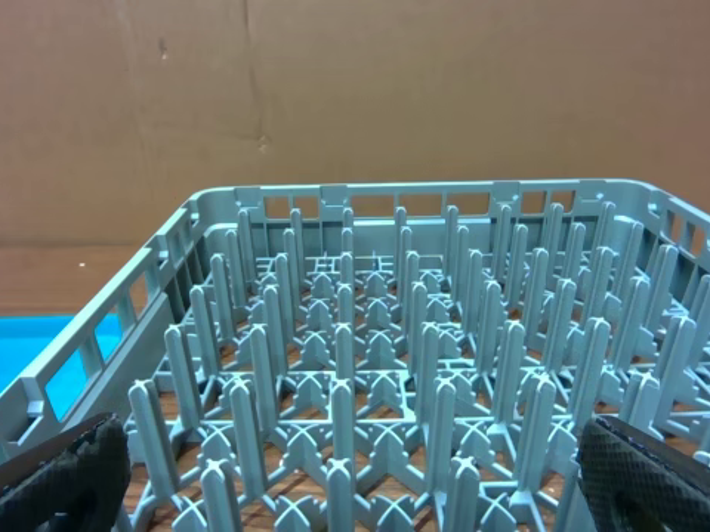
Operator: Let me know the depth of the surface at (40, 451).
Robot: approximately 7.4 centimetres
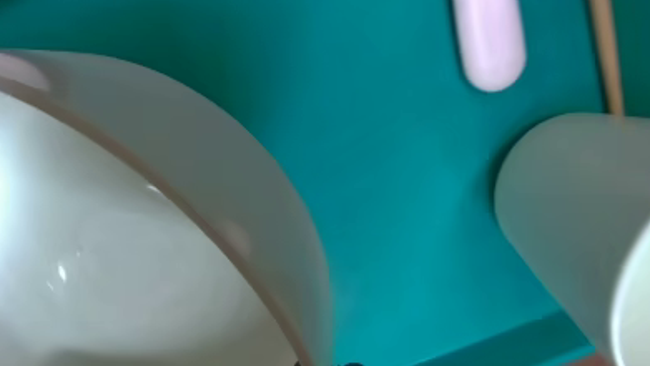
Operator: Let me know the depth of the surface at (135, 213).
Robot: approximately 14.0 centimetres
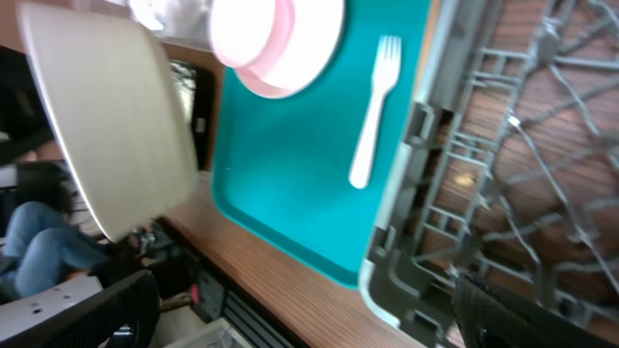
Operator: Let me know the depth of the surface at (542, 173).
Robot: approximately 24.9 centimetres
